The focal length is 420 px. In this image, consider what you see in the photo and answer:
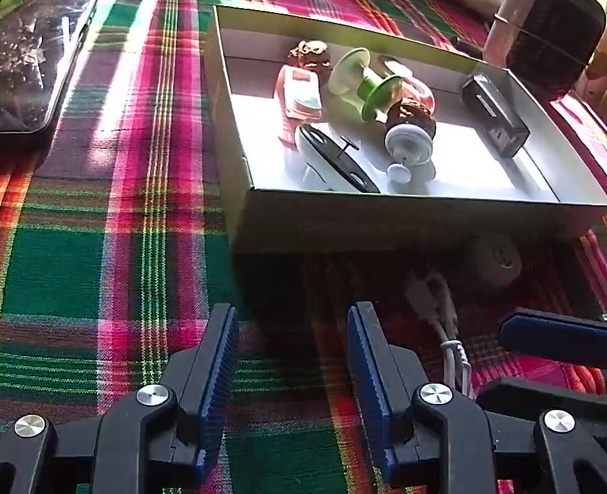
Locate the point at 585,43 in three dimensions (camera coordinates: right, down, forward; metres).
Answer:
(0.292, -0.198, 0.316)

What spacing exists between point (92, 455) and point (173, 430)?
18 millimetres

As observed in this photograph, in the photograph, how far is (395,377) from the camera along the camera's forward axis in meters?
0.089

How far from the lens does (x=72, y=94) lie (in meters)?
0.183

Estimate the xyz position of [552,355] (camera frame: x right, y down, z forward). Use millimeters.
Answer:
(101, 46, 144)

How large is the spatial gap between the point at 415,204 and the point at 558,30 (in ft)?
1.056

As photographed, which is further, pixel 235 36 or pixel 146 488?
pixel 235 36

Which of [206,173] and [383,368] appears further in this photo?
[206,173]

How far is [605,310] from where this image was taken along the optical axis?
0.217 m

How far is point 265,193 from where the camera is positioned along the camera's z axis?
0.432 feet

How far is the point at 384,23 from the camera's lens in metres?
0.360

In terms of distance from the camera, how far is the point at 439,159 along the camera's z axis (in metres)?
0.240

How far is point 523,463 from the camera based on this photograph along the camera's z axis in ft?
0.219

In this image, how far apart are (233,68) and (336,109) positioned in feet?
0.219

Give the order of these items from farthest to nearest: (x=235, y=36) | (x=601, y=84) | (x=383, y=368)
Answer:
(x=601, y=84) > (x=235, y=36) > (x=383, y=368)

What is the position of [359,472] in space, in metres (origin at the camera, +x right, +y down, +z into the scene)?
(0.019, 0.077, 0.126)

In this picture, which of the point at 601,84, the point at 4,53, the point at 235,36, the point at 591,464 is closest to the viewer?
the point at 591,464

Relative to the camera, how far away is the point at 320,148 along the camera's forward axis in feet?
0.550

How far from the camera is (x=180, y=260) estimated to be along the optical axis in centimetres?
15.2

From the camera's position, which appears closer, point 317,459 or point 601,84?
point 317,459

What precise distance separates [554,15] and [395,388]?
396mm

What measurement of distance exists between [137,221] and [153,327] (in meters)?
0.045

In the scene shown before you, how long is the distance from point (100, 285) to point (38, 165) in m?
0.067
